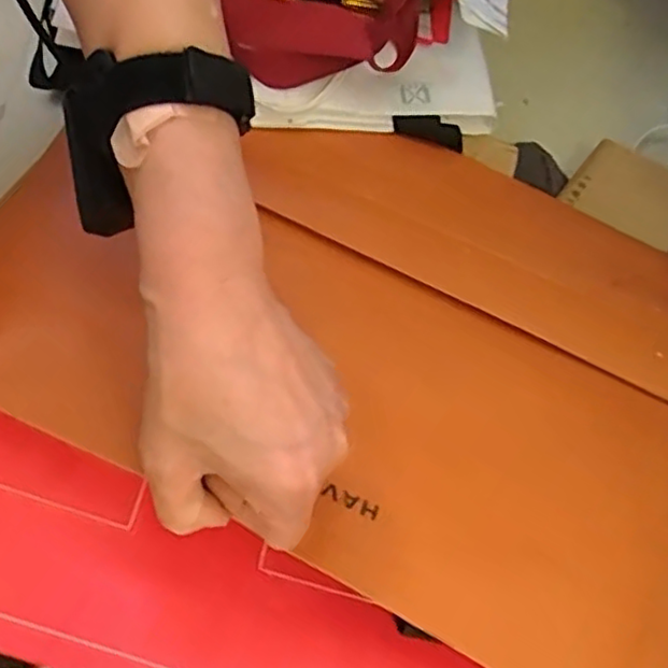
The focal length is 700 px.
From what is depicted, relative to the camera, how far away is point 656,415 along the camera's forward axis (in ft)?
1.434

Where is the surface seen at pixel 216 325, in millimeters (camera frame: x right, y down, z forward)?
(-45, -4, 262)

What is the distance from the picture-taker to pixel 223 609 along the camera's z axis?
0.363 metres

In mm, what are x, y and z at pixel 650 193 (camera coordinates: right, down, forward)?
(240, -110, 557)

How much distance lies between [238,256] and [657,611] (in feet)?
0.831

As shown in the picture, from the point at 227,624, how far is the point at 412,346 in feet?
0.584

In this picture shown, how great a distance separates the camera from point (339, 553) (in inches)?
12.64

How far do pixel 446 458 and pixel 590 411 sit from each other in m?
0.101

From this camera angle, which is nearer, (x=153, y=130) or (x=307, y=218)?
(x=153, y=130)

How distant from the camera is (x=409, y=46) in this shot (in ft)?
1.630

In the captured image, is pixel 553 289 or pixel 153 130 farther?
pixel 553 289

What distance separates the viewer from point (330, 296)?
0.426 metres

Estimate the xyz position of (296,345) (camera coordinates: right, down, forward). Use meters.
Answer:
(-0.016, 0.004, 0.287)

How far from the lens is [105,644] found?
349 mm

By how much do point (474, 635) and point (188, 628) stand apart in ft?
0.453

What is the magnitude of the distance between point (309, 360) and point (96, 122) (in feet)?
0.445

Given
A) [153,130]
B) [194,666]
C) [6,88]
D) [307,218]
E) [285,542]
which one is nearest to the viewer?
[153,130]

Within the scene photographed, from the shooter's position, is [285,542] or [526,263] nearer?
[285,542]

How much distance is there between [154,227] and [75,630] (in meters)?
0.214

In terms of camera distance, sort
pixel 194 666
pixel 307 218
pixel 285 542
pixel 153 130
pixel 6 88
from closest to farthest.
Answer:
pixel 153 130 < pixel 285 542 < pixel 194 666 < pixel 307 218 < pixel 6 88

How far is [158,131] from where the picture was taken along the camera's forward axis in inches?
9.92

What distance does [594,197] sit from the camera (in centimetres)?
56.7

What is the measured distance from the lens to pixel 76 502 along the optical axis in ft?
1.202
